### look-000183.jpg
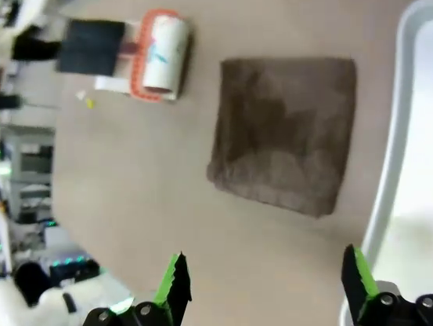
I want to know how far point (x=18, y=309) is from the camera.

Roughly 46.4 cm.

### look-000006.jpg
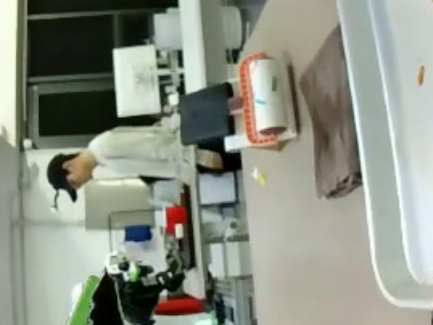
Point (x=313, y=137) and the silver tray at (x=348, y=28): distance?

Roughly 23.6 cm.

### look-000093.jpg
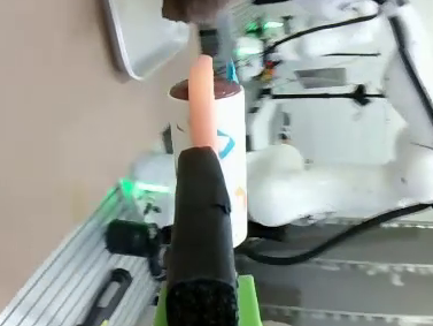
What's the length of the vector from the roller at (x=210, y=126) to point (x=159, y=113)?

Roughly 66.0 cm.

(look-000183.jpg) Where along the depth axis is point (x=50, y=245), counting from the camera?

Roughly 185.4 cm.

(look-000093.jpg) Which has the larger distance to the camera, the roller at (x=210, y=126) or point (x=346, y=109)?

Point (x=346, y=109).

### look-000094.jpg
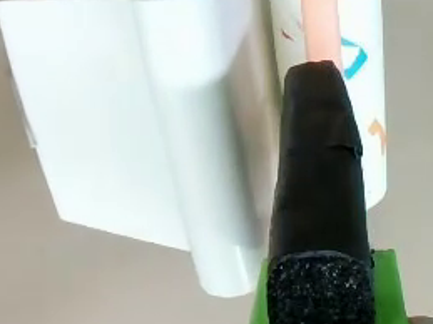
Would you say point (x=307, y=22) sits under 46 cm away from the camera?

Yes.

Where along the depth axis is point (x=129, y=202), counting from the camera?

Roughly 23.8 cm.

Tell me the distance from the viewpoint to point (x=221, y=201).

Roughly 19.3 cm.

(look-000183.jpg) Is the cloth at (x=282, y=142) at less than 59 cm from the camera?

Yes.

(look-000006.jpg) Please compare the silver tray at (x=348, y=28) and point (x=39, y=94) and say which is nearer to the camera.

The silver tray at (x=348, y=28).

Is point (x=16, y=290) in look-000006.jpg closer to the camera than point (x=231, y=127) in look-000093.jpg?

No.

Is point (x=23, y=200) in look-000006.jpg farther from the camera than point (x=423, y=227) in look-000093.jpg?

Yes.

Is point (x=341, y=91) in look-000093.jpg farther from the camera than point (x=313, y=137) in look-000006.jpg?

Yes.

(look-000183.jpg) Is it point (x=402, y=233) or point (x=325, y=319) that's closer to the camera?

Point (x=402, y=233).

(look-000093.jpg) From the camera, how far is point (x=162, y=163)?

Roughly 101.3 cm.

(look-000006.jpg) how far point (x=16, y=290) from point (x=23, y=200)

Roughly 91.0 cm.

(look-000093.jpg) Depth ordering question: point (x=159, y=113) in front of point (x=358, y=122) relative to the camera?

Yes.

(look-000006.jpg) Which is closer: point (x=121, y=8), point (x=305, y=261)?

Point (x=305, y=261).

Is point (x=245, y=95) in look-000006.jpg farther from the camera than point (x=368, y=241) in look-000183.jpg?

Yes.

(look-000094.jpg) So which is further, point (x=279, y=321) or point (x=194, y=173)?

Point (x=194, y=173).

